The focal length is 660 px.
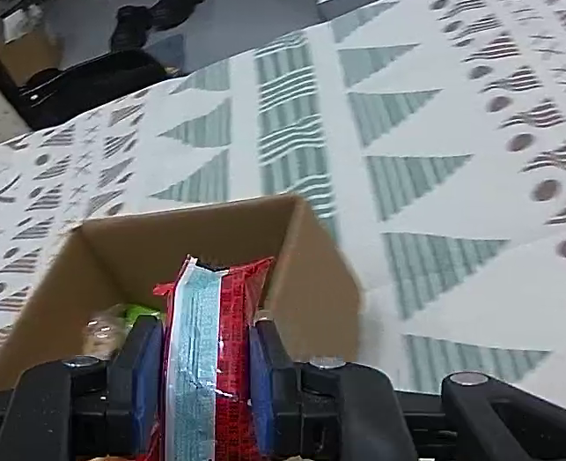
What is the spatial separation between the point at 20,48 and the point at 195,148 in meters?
1.74

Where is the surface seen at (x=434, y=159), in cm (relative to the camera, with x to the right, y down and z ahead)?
(10.8, -4.8, 45.6)

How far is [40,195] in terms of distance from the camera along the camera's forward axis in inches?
25.72

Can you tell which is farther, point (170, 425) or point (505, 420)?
point (170, 425)

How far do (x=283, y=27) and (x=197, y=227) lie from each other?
148.7 centimetres

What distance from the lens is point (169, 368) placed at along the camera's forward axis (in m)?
0.12

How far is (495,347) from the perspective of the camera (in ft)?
1.09

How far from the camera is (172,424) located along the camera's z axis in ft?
0.38

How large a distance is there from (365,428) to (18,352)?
0.30 meters

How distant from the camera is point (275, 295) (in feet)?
0.90

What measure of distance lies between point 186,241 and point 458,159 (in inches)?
7.93

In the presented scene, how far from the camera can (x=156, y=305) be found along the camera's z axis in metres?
0.41

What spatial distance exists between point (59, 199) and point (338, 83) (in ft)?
0.98

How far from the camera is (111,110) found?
70.4 centimetres

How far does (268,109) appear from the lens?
0.59 meters

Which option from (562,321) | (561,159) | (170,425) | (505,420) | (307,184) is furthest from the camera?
(307,184)

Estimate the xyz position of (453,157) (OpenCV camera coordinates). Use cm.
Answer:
(12.1, -5.0, 44.9)

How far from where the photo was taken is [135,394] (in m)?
0.10

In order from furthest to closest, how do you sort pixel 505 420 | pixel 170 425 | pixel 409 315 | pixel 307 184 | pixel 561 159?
pixel 307 184, pixel 561 159, pixel 409 315, pixel 170 425, pixel 505 420

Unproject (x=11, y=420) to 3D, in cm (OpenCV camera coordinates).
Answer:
(-3.3, 2.4, 7.5)

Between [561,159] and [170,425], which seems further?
[561,159]

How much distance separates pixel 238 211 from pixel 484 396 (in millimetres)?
258

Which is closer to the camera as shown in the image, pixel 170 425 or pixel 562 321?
pixel 170 425
